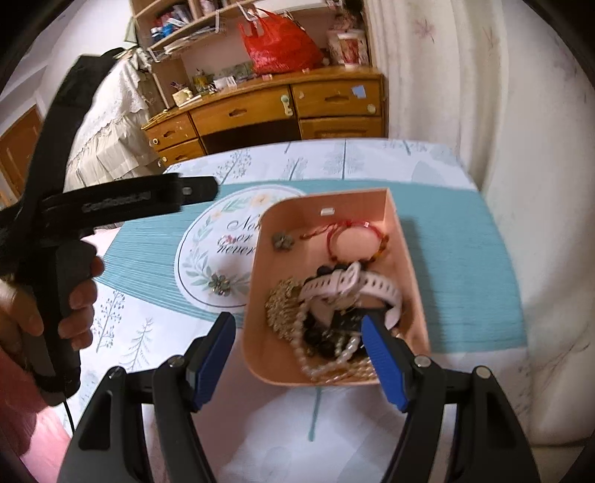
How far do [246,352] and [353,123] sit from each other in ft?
2.905

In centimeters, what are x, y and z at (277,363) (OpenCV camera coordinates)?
(-1.7, 8.9, 17.2)

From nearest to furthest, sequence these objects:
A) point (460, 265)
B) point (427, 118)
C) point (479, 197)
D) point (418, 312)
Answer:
point (418, 312) < point (460, 265) < point (479, 197) < point (427, 118)

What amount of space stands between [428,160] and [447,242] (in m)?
0.180

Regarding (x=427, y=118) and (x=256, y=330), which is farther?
(x=427, y=118)

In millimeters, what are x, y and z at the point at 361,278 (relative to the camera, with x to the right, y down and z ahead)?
(42, 15, 149)

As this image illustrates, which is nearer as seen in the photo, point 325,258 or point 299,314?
point 299,314

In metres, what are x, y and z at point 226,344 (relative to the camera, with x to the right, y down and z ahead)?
(-0.035, 0.043, 0.100)

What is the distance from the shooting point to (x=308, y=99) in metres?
0.715

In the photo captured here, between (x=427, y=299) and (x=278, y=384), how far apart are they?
151mm

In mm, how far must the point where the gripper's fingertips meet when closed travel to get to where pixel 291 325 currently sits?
61

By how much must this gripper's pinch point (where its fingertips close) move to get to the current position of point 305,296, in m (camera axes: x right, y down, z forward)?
(0.004, -0.005, 0.046)

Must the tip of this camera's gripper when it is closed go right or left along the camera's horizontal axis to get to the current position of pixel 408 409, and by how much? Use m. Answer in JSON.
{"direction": "right", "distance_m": 0.037}

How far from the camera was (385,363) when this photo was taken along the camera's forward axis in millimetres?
83

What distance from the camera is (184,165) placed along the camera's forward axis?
18.72 inches

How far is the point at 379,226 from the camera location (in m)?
0.244

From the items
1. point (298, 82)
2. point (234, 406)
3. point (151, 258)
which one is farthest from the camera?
point (298, 82)

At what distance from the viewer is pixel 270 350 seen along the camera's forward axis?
177 millimetres

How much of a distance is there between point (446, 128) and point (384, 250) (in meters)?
0.370

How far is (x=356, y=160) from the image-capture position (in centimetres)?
33.7

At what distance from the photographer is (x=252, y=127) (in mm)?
875

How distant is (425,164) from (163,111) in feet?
4.432

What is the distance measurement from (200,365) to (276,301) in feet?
0.421

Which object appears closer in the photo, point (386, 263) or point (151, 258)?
point (386, 263)

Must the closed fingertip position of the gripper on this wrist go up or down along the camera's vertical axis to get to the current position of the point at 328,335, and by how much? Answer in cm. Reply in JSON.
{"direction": "down", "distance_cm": 2.5}

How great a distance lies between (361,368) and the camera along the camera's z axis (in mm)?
154

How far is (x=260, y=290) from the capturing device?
0.619 feet
